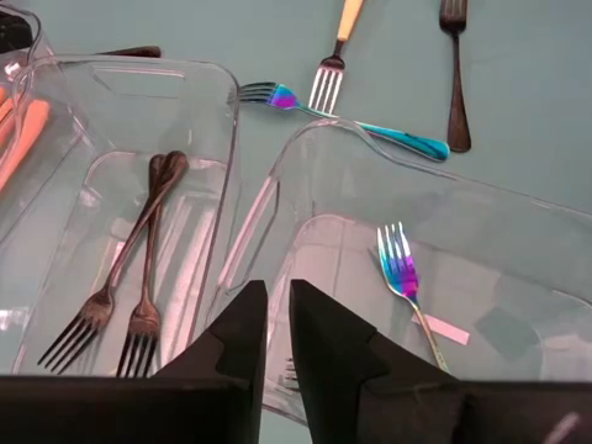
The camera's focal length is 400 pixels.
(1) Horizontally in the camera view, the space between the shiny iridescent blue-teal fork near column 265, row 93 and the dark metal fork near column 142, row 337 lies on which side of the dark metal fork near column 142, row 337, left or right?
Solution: right
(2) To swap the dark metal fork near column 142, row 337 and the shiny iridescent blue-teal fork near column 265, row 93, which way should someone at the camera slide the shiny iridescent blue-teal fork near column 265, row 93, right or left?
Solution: left
